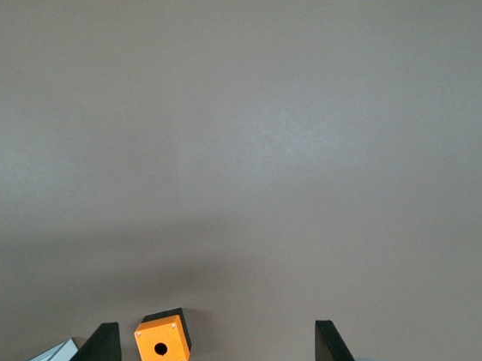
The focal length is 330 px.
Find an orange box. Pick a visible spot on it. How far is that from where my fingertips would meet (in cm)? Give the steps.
Where the fingertips would meet: pixel (217, 326), depth: about 16.4 cm
Orange box: pixel (162, 337), depth: about 54.6 cm
Ahead = object depth - fingertip depth = 54.6 - 16.4 = 38.2 cm
Right of the fingertips: about -11.6 cm
Down from the fingertips: about 15.8 cm
Distance = sqrt(ahead^2 + right^2 + down^2) = sqrt(38.2^2 + (-11.6)^2 + 15.8^2) = 42.9 cm
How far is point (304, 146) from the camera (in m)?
0.576
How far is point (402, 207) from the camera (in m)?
0.589
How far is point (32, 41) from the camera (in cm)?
55.1
